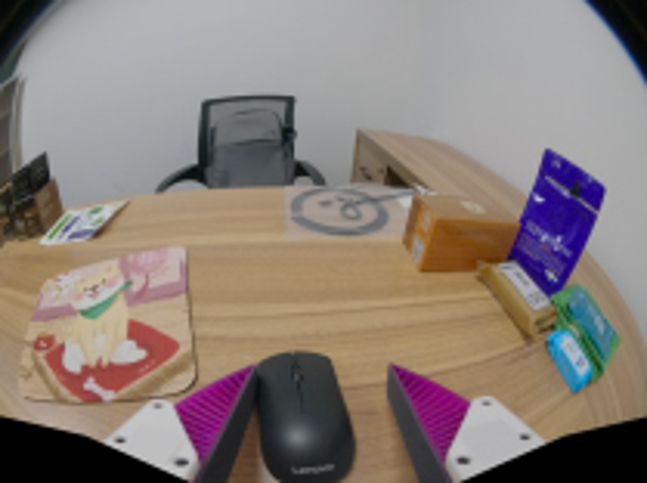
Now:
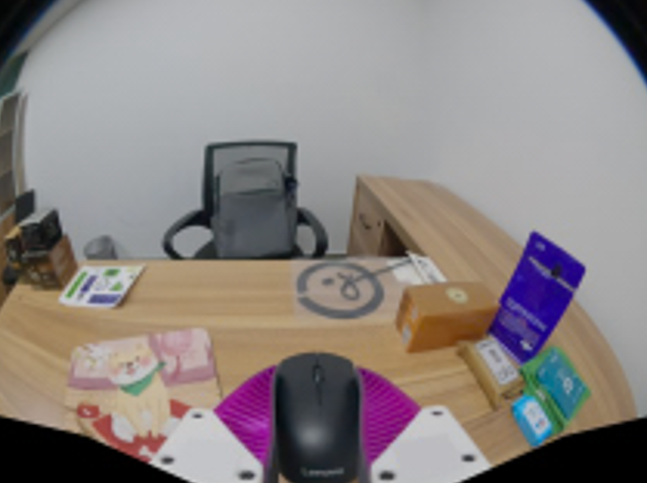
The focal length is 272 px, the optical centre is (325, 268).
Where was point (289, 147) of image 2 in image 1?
[287, 100]
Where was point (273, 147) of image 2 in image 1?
[271, 100]
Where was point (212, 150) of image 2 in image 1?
[208, 106]
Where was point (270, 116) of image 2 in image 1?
[268, 74]
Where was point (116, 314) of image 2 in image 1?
[92, 244]
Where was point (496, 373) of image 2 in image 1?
[527, 296]
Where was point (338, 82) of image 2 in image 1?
[338, 42]
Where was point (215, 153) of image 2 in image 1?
[211, 108]
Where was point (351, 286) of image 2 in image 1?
[351, 207]
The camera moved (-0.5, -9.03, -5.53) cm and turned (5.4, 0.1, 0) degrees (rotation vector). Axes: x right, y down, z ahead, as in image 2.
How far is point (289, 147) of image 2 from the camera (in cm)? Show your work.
Match in image 1: (287, 100)
Lens distortion: too large to triangulate
Estimated depth: about 112.8 cm
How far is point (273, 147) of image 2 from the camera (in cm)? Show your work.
Match in image 1: (271, 100)
Lens distortion: too large to triangulate
Estimated depth: about 111.7 cm
